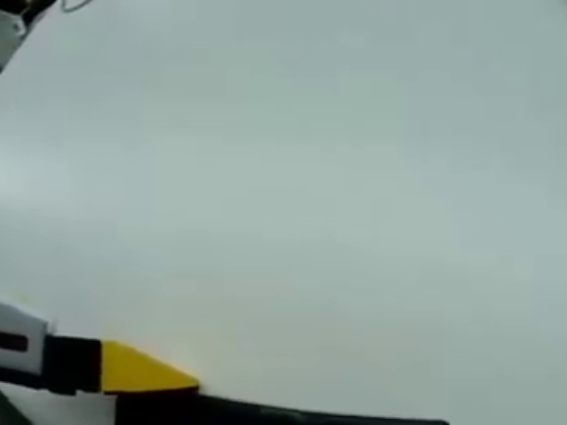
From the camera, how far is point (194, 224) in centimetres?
17.1

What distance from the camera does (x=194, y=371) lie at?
13.7cm

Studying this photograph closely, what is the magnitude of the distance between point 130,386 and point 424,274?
0.13m

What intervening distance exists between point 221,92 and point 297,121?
63 millimetres

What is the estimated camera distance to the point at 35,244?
212 mm

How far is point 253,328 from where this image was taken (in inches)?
5.49

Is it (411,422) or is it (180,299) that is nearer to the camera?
(411,422)

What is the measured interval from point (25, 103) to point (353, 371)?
506mm

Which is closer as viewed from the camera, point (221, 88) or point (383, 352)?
point (383, 352)

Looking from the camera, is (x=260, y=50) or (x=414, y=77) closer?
(x=414, y=77)

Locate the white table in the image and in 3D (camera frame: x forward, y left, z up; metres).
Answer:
(325,157), at (0.166, -0.022, 0.028)

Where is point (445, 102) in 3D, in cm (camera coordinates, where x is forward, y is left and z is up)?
(16.2, -9.3, 6.4)

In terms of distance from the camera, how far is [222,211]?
0.557 ft

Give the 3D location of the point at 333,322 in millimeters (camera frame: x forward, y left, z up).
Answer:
(132, -22, -45)

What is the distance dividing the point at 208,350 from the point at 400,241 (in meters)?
0.10

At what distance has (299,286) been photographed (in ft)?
0.47

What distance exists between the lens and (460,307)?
4.75 inches

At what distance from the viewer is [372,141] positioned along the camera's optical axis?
163 millimetres
